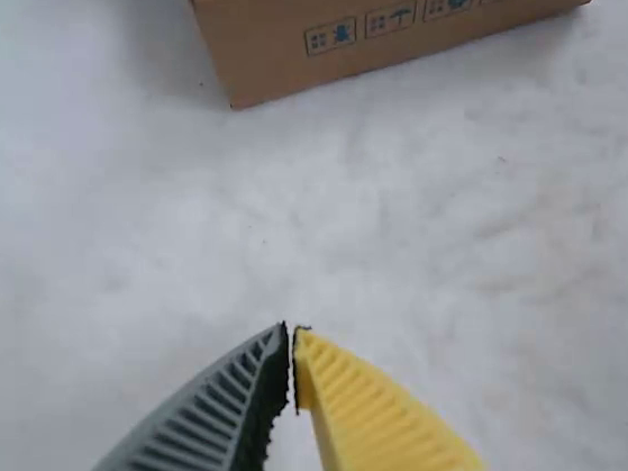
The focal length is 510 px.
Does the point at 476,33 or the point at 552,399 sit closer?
the point at 552,399

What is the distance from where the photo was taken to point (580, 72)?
0.200 metres

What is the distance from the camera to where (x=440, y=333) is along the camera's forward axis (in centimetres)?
16.8

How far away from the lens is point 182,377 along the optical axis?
0.173m

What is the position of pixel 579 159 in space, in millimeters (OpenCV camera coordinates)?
(97, -28, 185)

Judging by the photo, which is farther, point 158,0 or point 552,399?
point 158,0

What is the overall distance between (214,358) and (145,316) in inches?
1.26

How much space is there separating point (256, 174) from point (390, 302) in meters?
0.076

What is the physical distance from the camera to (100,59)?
25.0 cm

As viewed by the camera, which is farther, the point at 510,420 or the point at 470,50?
the point at 470,50

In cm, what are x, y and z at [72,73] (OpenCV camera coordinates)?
(-11.7, -7.8, 24.9)

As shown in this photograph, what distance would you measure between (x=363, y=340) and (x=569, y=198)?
3.50 inches

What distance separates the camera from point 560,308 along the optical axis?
0.543 ft

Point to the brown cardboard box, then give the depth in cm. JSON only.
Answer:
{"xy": [387, 26], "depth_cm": 19.8}

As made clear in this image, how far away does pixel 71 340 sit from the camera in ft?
0.615

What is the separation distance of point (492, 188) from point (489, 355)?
6.1cm

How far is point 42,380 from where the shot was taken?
0.600 feet

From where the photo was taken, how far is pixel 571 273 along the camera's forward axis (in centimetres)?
16.9

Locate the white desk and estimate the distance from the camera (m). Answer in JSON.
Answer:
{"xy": [500, 227], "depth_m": 0.179}
